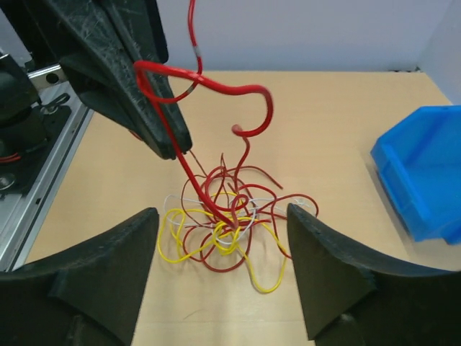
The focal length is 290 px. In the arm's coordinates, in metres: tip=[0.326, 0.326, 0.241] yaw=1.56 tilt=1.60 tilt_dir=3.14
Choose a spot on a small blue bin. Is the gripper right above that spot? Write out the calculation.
Small blue bin: at (416, 155)
Spot straight below the gripper: (216, 323)
Offset right in the image ≈ 0.298 m
Offset up in the image ≈ 0.224 m
Image right, in the arm's axes = (cos(yaw), sin(yaw)) = (cos(1.56), sin(1.56)) = (0.011, 1.000)
Image up, in the arm's axes = (-sin(yaw), cos(yaw)) = (-1.000, 0.011)
Move = offset right · image right + offset up · image up = 0.298 · (0.011, 1.000) + 0.224 · (-1.000, 0.011) = (-0.221, 0.300) m
New position = tip + move = (0.326, 0.326) + (-0.221, 0.300) = (0.105, 0.626) m
Distance to move = √((-0.221)² + 0.300²) = 0.373 m
Lined up (within 0.02 m)? 0.373 ≥ 0.02, so no
